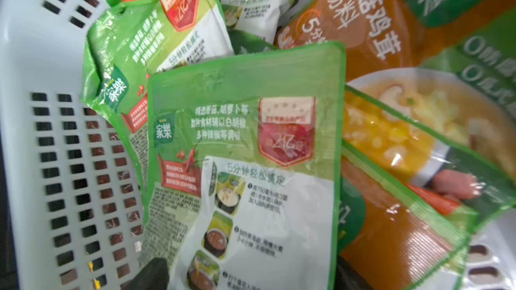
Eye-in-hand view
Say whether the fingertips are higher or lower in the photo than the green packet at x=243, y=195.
Lower
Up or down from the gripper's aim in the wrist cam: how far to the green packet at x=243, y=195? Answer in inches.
1.2 inches up
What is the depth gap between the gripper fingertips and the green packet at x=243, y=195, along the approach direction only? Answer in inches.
About 0.3 inches
